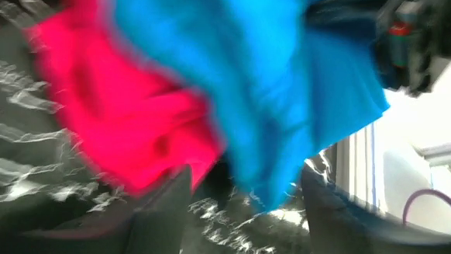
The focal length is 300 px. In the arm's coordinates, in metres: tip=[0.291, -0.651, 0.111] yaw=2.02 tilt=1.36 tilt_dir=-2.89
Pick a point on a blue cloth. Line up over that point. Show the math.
Blue cloth: pixel (214, 11)
Going straight down, the gripper lands at: (161, 197)
Gap right in the picture ≈ -0.032 m (as if seen from straight overhead; perspective puts the point's pixel right of the landing spot)
Gap up in the picture ≈ 0.073 m
Picture right, in the arm's axes = (cos(yaw), sin(yaw)) = (cos(2.02), sin(2.02)) = (-0.434, 0.901)
Picture up, in the arm's axes = (-sin(yaw), cos(yaw)) = (-0.901, -0.434)
Move = gap right * picture right + gap up * picture up = -0.032 * (-0.434, 0.901) + 0.073 * (-0.901, -0.434) = (-0.052, -0.061) m
Goal = tip + move = (0.291, -0.651) + (-0.052, -0.061) = (0.239, -0.712) m
Length of the move = sqrt((-0.052)^2 + (-0.061)^2) = 0.080 m
Already lined up (within 0.02 m)? 0.080 >= 0.02, so no
